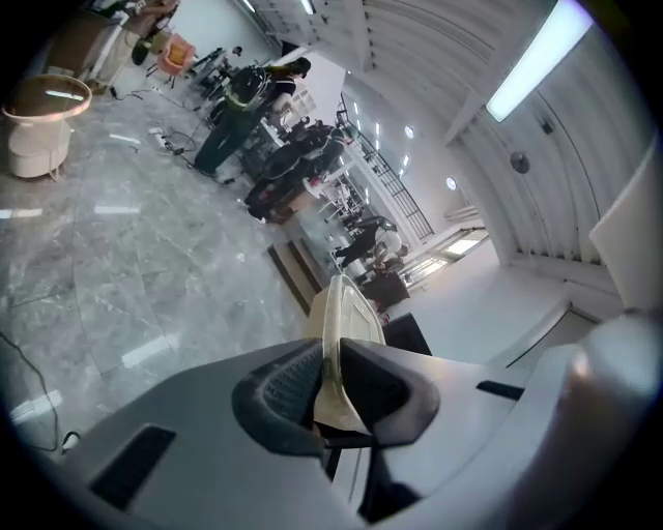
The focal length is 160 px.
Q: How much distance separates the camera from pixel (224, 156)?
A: Approximately 1.51 metres.
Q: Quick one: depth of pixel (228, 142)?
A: Approximately 1.38 metres.
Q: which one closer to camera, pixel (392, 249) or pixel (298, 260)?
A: Pixel (298, 260).
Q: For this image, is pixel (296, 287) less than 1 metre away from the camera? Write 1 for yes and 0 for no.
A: 0
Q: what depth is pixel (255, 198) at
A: Approximately 2.06 metres.
